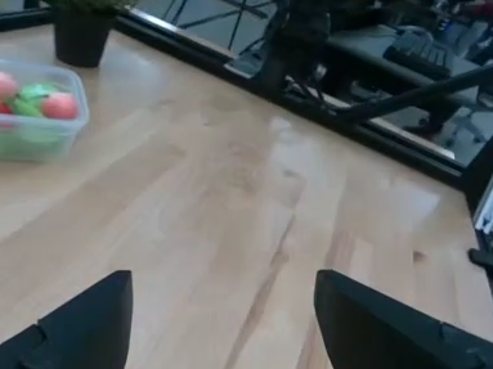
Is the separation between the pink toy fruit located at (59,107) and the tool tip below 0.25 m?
no
